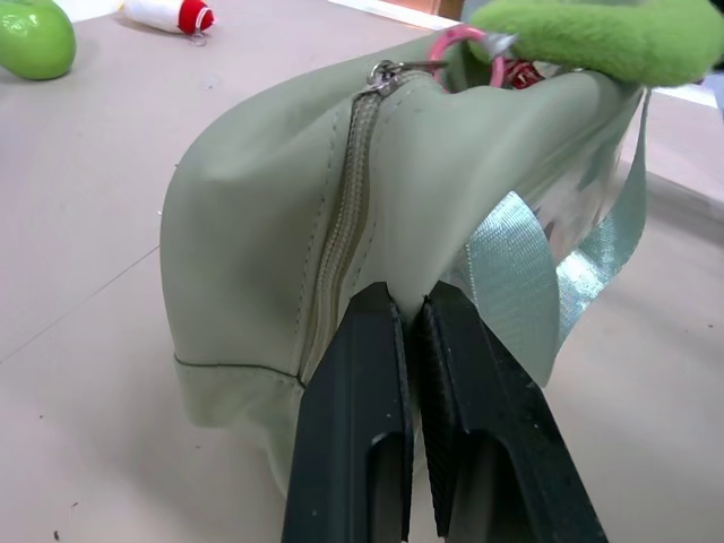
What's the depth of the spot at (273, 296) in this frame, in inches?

4.9 in

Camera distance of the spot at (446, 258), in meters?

0.085 m

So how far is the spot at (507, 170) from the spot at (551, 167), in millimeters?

30 mm

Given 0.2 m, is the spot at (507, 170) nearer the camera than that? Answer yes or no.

Yes

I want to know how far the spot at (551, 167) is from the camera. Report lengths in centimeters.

11.4 cm

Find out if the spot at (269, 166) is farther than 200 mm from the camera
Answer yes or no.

No

